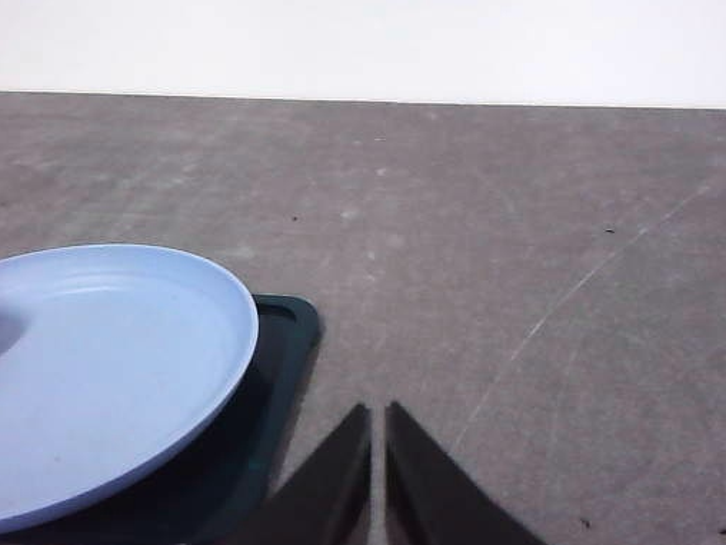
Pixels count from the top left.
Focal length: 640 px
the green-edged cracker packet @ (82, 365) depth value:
can't see any green-edged cracker packet
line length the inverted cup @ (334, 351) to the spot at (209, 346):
not in the image
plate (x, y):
(119, 371)
